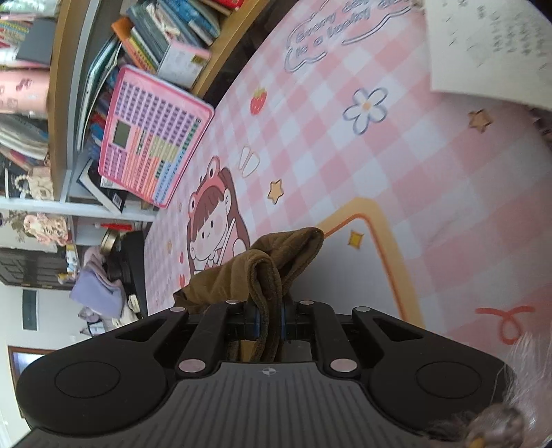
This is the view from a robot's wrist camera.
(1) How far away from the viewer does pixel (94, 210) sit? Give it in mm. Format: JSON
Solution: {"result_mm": 631}
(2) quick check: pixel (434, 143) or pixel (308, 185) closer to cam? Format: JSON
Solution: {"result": "pixel (434, 143)"}
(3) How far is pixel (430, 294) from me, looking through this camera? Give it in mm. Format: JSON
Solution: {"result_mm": 134}
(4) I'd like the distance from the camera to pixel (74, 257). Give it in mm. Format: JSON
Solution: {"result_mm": 1011}
